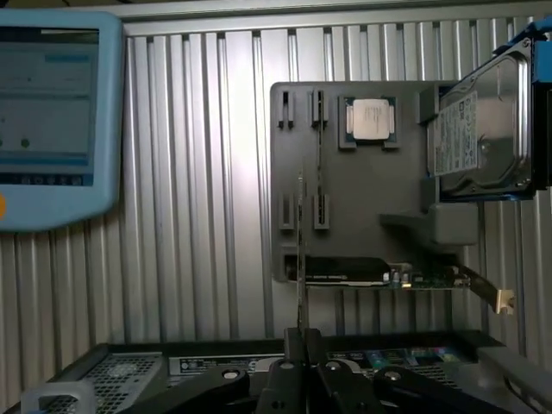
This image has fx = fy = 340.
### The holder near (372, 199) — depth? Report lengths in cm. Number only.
36.8

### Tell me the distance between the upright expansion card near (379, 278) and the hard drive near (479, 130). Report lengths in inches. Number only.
5.6

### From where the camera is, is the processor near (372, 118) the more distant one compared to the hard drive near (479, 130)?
Yes.

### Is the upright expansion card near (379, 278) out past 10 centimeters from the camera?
Yes.

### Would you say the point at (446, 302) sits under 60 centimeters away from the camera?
Yes.

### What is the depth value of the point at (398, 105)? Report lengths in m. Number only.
0.356

